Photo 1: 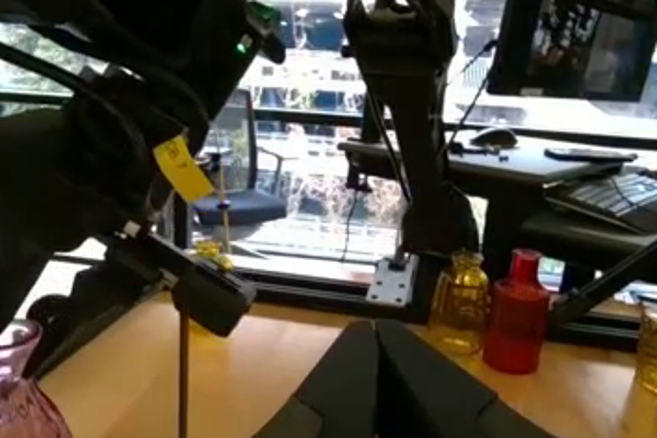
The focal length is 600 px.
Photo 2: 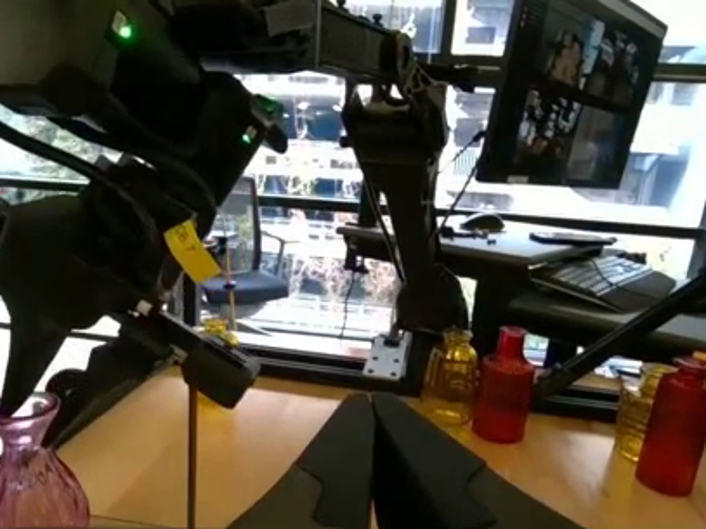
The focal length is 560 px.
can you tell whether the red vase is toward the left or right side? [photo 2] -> right
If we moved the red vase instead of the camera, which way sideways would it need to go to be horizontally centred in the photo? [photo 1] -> left
